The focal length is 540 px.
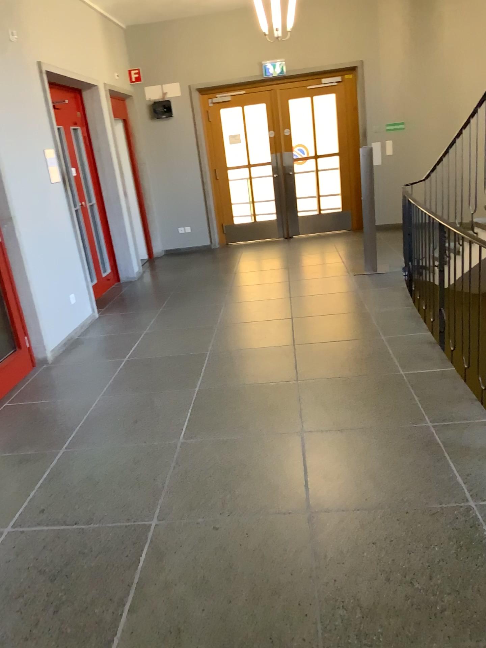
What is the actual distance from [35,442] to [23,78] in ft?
9.89

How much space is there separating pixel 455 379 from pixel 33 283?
325cm

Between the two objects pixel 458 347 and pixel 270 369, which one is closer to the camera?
pixel 458 347

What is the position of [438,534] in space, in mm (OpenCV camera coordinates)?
(777, 860, 2135)

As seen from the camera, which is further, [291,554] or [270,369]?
[270,369]

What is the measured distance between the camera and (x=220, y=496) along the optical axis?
8.31ft

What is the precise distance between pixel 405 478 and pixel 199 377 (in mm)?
1760

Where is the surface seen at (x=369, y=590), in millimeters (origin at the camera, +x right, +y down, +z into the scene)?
(453, 968, 1912)

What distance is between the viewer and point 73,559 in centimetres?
224

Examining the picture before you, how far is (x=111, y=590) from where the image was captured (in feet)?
6.74

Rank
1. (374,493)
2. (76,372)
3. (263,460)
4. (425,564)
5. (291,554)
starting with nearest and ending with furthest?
(425,564) < (291,554) < (374,493) < (263,460) < (76,372)

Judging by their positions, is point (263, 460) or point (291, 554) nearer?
point (291, 554)

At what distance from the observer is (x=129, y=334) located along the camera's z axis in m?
4.94

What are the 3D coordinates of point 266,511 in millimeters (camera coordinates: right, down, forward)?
(106, 863, 2391)

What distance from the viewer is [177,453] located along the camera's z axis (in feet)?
9.64

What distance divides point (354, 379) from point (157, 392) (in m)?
1.34

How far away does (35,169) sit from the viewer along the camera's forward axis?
15.2ft

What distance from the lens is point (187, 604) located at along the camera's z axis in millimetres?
1943

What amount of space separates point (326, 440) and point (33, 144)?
11.6 ft

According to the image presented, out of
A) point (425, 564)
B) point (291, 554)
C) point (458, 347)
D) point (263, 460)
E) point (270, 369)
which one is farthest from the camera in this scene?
point (270, 369)

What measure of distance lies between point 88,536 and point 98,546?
10cm

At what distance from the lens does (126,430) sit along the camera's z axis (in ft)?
10.6

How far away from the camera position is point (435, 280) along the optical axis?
382 centimetres
